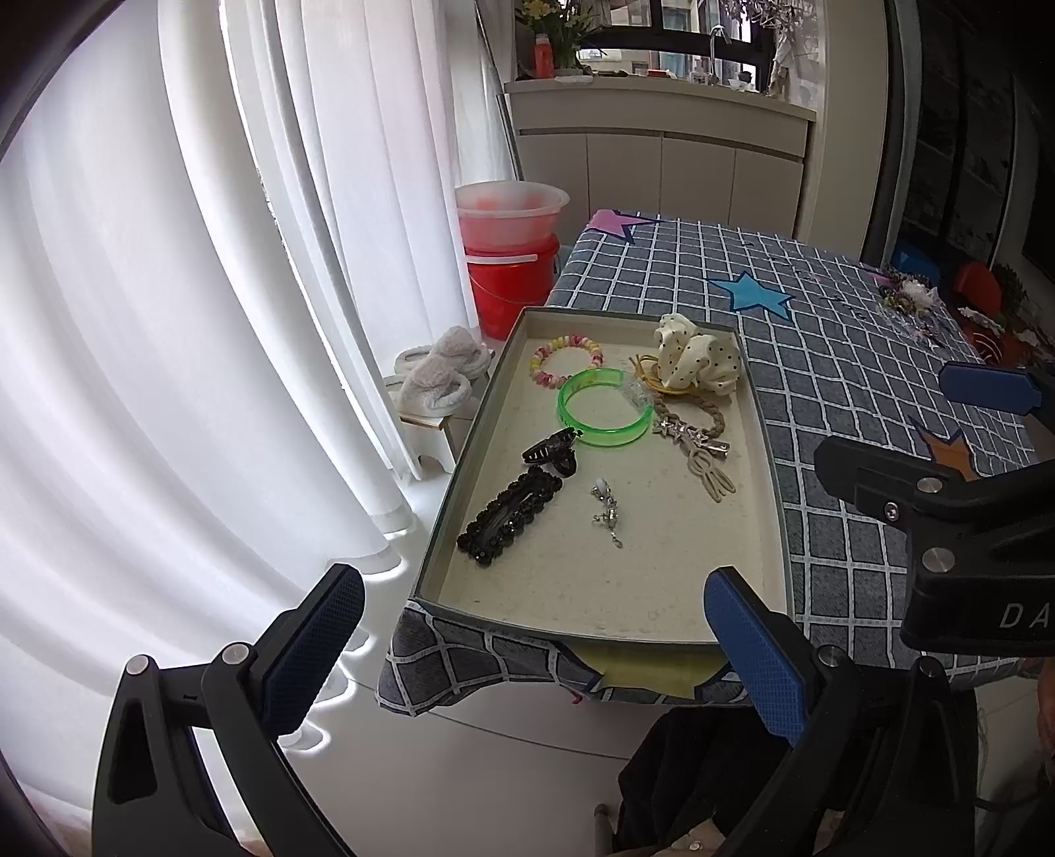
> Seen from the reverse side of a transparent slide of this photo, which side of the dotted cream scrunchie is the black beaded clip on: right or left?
right
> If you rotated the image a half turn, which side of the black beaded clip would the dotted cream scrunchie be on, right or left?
left
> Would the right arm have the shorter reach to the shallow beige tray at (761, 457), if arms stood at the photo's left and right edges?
yes
